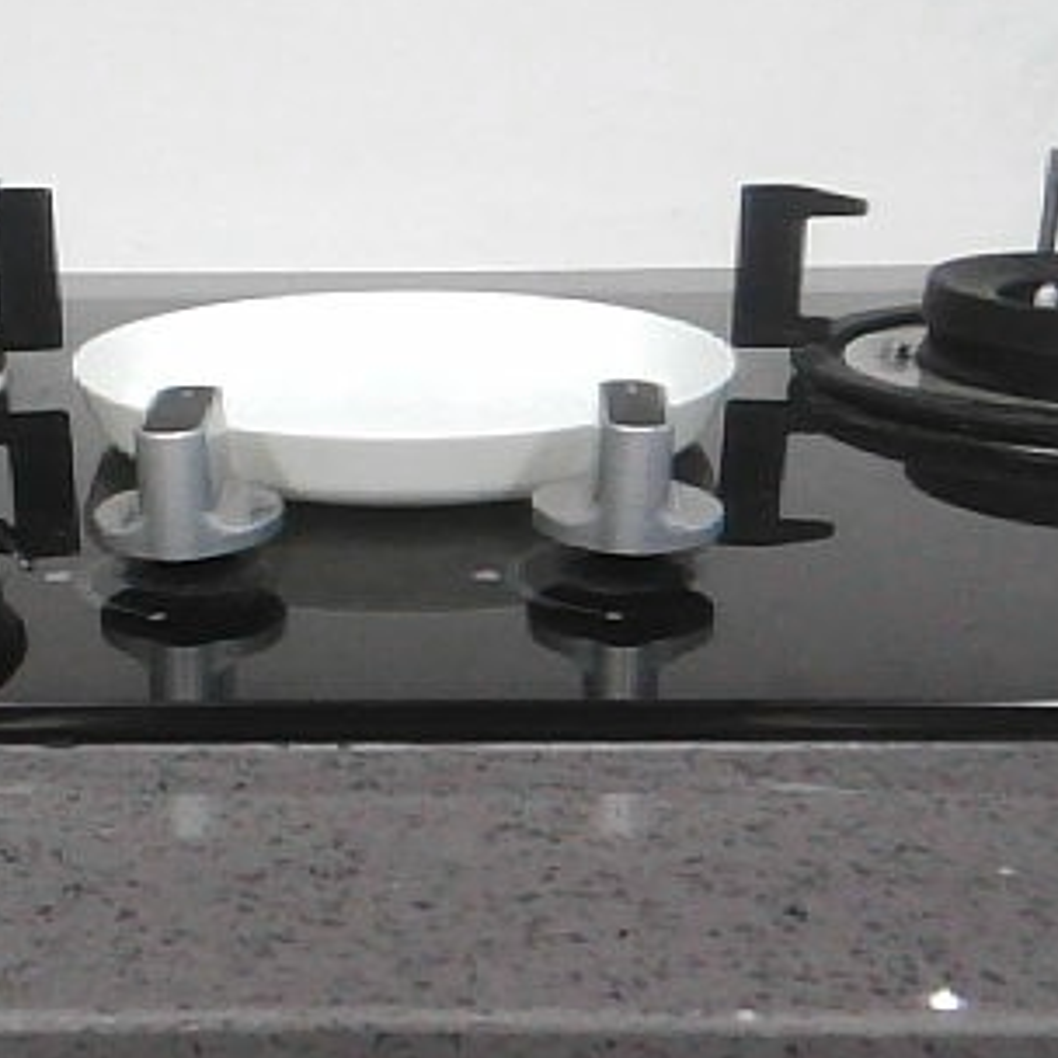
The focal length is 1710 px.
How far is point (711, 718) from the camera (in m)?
0.311
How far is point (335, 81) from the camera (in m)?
0.758
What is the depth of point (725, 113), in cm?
75.8
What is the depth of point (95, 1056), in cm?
23.6
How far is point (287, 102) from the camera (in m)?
0.763
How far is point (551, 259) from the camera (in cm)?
78.1
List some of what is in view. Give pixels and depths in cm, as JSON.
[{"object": "white round plate", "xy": [301, 370], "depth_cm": 55.8}, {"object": "black glass gas cooktop", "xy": [189, 610], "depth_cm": 36.0}]
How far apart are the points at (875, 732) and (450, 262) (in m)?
0.521
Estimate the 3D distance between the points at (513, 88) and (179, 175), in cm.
15.4
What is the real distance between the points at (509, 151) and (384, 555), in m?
0.419
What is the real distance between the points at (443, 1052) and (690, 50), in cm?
63.3
